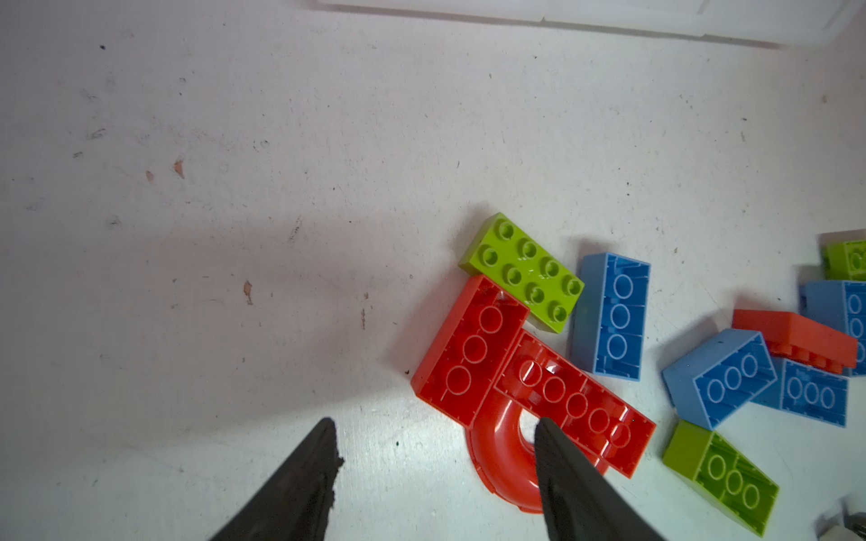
[request] To increase the gap between the red lego @ (458,370) and the blue brick @ (723,374) by moving only the red lego @ (458,370), do I sweep it left or right in the image?
[A] left
[B] right
[reply] [A]
[request] In top-left-origin pixel coordinates, would checking whether the y of the red lego @ (458,370) is below the y of the lime green lego @ (702,457) numerically return true?
[A] no
[B] yes
[reply] [B]
[request] If the camera were rotated 180 degrees about its viewing axis, would the blue brick @ (723,374) appear to the right of the gripper?
[A] no
[B] yes
[reply] [A]
[request] Which half of the frame is the worse place to drop a tool that must not touch the lime green lego @ (702,457), right or left?
[A] left
[B] right
[reply] [B]
[request] Picture this frame reflected across its vertical center line. On which side of the red lego @ (458,370), left or right, does the lime green lego @ (702,457) land?
[A] right
[B] left
[reply] [B]
